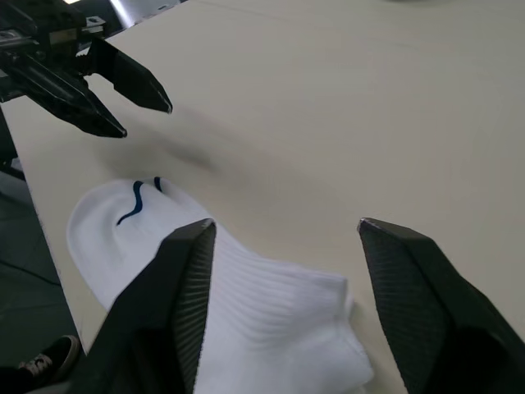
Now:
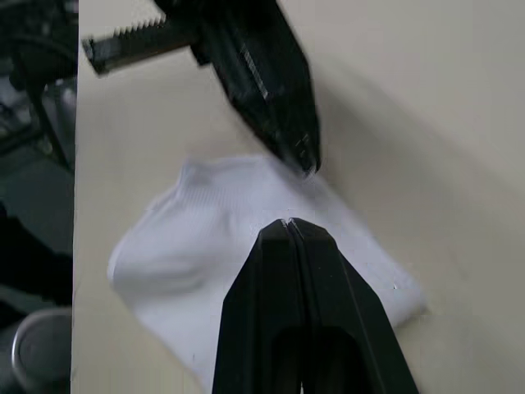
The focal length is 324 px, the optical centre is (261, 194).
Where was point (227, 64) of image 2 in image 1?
moved
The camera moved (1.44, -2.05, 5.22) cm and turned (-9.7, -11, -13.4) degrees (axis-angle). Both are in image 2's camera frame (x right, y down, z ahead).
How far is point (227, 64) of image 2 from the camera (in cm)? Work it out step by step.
In image 1: it moved, so can't triangulate
Depth ≈ 11.7 cm
